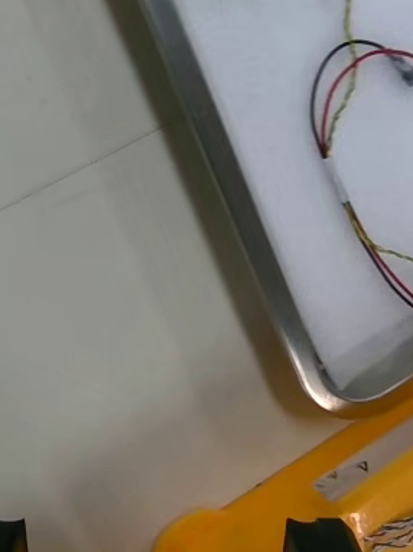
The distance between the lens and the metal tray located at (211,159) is 253 mm.
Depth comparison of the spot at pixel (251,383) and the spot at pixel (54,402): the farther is the spot at pixel (251,383).
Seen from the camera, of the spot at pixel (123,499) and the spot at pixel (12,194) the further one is the spot at pixel (123,499).
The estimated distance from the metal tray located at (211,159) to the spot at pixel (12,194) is 88 mm.
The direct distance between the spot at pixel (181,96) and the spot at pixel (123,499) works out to 189 mm.
